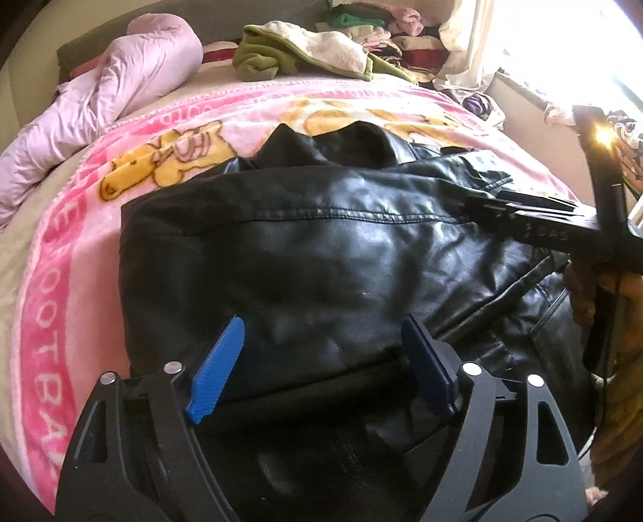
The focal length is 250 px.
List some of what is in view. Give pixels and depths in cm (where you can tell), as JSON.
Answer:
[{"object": "black leather jacket", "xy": [329, 257], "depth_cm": 14.8}, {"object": "pink blanket", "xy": [60, 281]}, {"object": "lilac quilted coat", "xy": [120, 88]}]

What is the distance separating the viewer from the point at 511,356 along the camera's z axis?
13.1cm

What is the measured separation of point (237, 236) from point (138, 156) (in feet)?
0.975

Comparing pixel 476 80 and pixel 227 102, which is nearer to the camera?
pixel 227 102

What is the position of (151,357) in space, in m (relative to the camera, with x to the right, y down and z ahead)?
(-0.090, 0.054, 0.101)

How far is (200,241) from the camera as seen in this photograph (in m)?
0.143

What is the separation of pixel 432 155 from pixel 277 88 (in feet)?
1.367

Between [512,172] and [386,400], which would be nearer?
[386,400]

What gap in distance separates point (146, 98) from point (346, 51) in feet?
2.252

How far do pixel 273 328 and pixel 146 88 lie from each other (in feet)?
2.716

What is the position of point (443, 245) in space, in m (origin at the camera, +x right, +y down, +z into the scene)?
(0.096, -0.008, 0.178)

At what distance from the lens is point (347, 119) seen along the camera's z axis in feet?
1.237

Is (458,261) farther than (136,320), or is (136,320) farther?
(458,261)

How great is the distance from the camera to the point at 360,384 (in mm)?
106

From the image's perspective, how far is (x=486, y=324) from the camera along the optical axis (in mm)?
141

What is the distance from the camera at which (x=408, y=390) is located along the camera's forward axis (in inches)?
4.83

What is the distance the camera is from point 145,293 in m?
0.121

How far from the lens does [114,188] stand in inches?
9.07
